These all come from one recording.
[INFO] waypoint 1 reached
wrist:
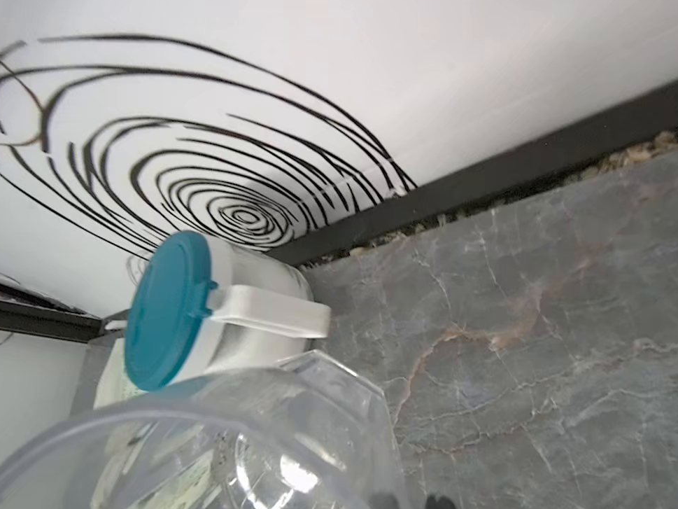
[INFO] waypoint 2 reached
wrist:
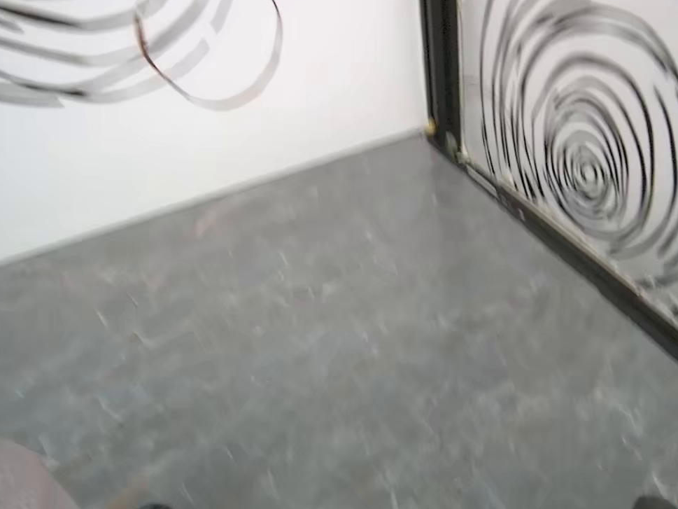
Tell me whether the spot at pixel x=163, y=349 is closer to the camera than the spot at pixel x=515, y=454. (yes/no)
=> no
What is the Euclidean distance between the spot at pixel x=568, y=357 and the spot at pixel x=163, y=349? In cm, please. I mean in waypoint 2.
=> 25.1 cm
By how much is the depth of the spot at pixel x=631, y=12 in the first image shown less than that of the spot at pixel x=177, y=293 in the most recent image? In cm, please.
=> 20.0 cm
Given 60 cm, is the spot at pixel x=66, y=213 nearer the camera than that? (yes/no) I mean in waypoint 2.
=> yes
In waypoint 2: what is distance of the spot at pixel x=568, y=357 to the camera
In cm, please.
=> 24.5 cm
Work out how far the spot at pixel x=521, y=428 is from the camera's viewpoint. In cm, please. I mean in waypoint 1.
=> 17.9 cm
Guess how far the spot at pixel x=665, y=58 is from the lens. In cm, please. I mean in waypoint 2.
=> 25.1 cm
